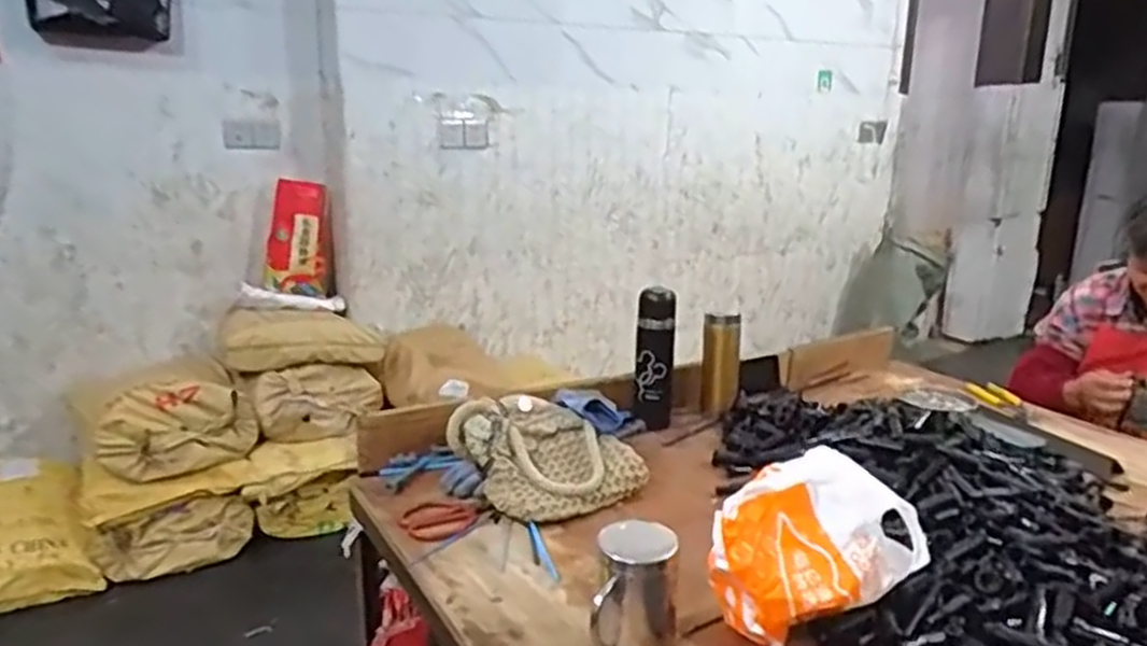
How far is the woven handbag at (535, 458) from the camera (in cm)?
113.0
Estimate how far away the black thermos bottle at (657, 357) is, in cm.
135.5
